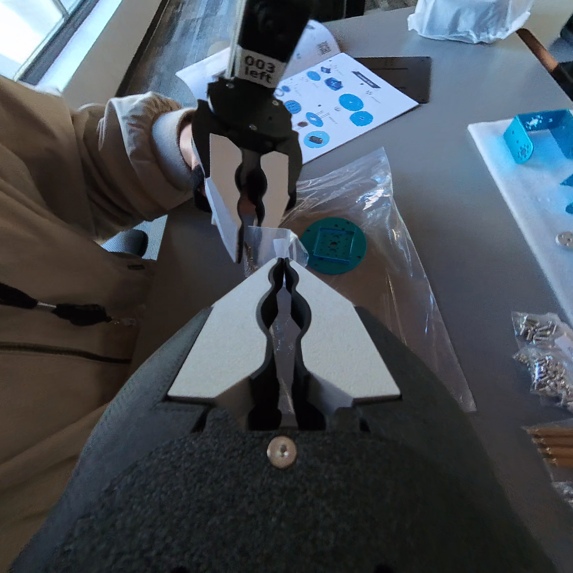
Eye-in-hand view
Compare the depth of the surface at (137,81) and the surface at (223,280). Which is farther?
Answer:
surface at (137,81)
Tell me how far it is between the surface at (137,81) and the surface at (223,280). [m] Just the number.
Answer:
2.816
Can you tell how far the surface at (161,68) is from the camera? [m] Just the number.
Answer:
2.155
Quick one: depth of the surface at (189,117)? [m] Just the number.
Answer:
0.269
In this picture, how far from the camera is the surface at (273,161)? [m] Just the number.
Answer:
0.203
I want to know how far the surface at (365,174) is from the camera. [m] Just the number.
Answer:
0.312
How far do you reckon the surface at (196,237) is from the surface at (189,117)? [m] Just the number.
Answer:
0.136
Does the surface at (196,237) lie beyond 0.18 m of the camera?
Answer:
Yes
